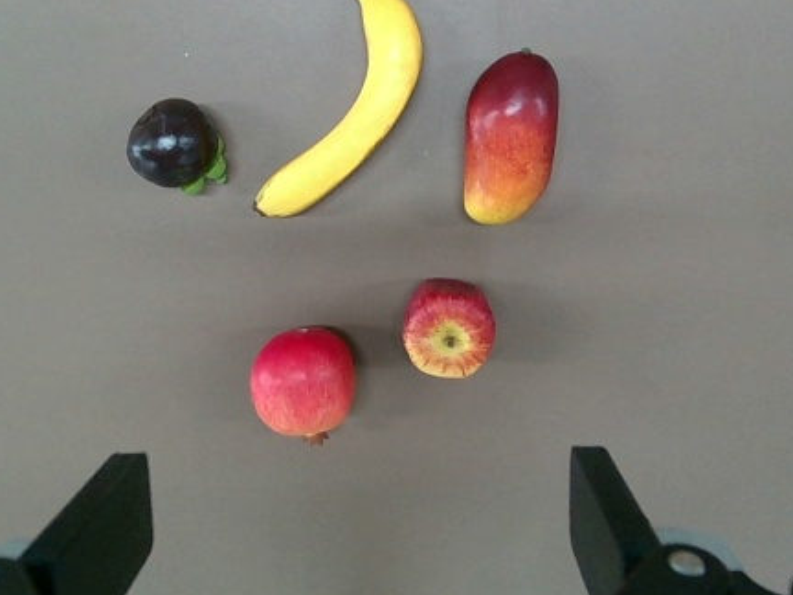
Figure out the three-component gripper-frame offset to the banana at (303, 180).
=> 64 mm to the left; 44 mm up; 340 mm forward
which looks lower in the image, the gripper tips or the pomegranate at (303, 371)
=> the gripper tips
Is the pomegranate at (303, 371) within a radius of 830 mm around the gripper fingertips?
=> yes
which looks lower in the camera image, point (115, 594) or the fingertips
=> point (115, 594)
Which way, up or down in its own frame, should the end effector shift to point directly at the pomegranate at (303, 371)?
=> down
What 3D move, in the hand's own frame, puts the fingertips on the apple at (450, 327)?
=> 38 mm to the right; 57 mm down; 326 mm forward
